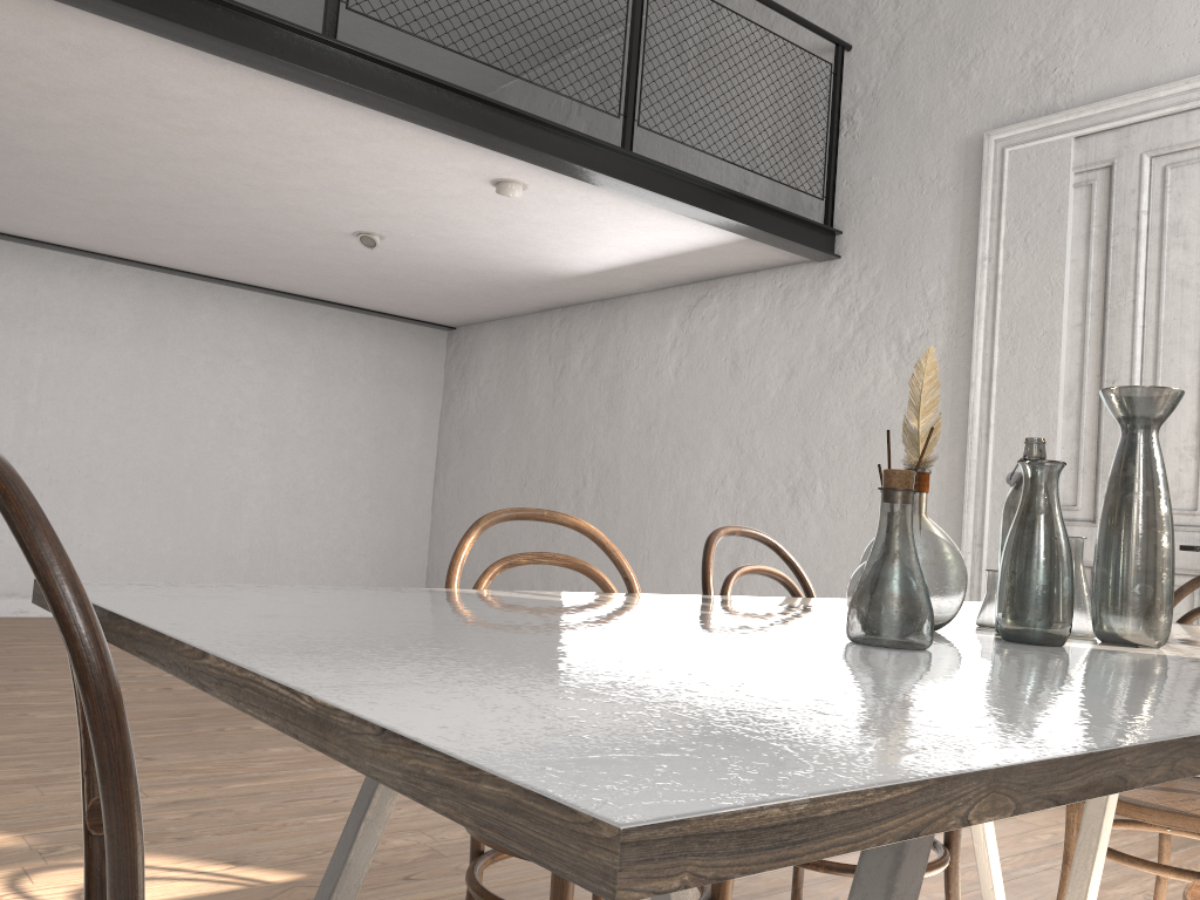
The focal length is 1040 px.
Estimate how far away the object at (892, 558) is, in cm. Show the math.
Opposite edges: (902, 469), (888, 647)
Actual size ≈ 21.6 cm
Size in pixels = √((902 − 888)² + (647 − 469)²) = 179 px
Depth = focal length × actual size ÷ size in pixels = 1040 × 21.6 ÷ 179 = 125.5 cm
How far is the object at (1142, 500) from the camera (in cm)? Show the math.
Opposite edges: (1140, 385), (1129, 646)
Actual size ≈ 39.3 cm
Size in pixels = √((1140 − 1129)² + (646 − 385)²) = 261 px
Depth = focal length × actual size ÷ size in pixels = 1040 × 39.3 ÷ 261 = 156.6 cm
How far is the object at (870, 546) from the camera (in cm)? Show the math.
Opposite edges: (889, 432), (847, 593)
Actual size ≈ 22.1 cm
Size in pixels = √((889 − 847)² + (593 − 432)²) = 166 px
Depth = focal length × actual size ÷ size in pixels = 1040 × 22.1 ÷ 166 = 138.5 cm
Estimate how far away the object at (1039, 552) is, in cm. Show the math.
Opposite edges: (1044, 460), (1035, 645)
Actual size ≈ 26.0 cm
Size in pixels = √((1044 − 1035)² + (645 − 460)²) = 185 px
Depth = focal length × actual size ÷ size in pixels = 1040 × 26.0 ÷ 185 = 146.2 cm
